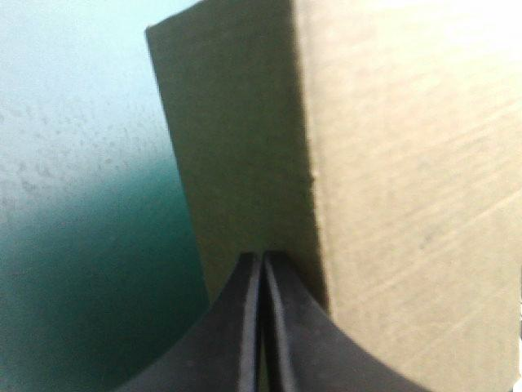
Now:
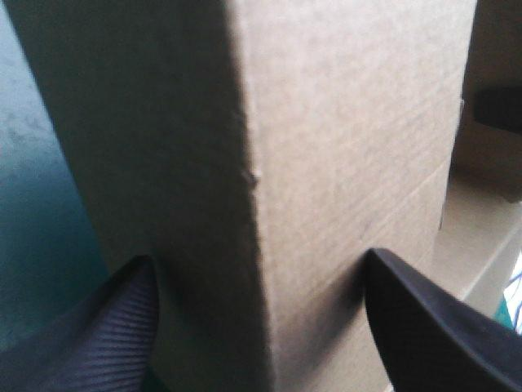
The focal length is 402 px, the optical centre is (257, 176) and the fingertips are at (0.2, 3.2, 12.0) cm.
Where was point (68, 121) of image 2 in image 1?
[188, 157]
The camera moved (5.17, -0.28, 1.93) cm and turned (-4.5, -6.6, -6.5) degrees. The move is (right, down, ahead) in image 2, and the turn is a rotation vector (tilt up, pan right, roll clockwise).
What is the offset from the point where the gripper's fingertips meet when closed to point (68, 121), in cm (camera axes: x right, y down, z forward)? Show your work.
Match in image 1: (188, 157)
Lens distortion: small
Without the rotation = (188, 157) rotated by (4.5, 6.6, 6.5) degrees = (239, 121)
Disparity in x = 239 - 68 = 171 px
Pixels from centre = 239 - 257 = -18 px
Depth = (focal length * move right - pixels from centre * move ahead) / disparity = (402 * 5.17 - (-18) * 1.93) / 171 = (2078.34 - (-34.74)) / 171 = 2113.08 / 171 = 12.4 cm
Right of the camera = (x - centre x) * depth / focal length = (68 - 257) * 12.4 / 402 = -5.8 cm
Down from the camera = (y - centre y) * depth / focal length = (121 - 176) * 12.4 / 402 = -1.7 cm
Offset = (right, down, depth) - fingertips = (-5.8, -1.7, 12.4) - (0.2, 3.2, 12.0) = (-6.0, -4.9, 0.4) cm
Between the fingers? no
